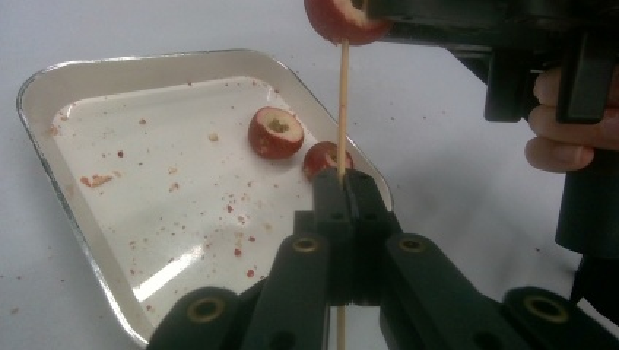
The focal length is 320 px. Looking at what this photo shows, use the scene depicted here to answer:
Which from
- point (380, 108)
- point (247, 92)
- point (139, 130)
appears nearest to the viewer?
point (139, 130)

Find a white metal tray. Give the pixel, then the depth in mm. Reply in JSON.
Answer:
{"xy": [89, 219], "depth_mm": 127}

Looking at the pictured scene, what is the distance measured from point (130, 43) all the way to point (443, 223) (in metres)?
0.24

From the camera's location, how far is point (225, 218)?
153 mm

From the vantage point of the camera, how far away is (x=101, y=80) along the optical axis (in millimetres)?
161

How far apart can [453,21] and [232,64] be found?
15.9cm

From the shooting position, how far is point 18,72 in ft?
0.51

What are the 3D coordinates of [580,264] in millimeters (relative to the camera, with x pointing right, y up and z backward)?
(233, -77, -269)

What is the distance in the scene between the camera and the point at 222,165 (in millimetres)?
170

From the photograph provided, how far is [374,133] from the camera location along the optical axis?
0.25 m

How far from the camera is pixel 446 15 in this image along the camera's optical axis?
0.08 m

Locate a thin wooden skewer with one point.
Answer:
(343, 110)

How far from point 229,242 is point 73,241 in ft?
0.20

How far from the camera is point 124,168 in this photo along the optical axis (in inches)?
5.77

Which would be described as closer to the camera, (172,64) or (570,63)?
(570,63)

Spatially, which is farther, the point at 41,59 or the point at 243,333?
the point at 41,59

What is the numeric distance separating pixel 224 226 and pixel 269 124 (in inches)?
2.48

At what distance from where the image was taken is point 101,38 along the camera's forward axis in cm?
19.0

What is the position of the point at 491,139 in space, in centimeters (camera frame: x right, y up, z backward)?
(19.6, 3.8, -33.6)
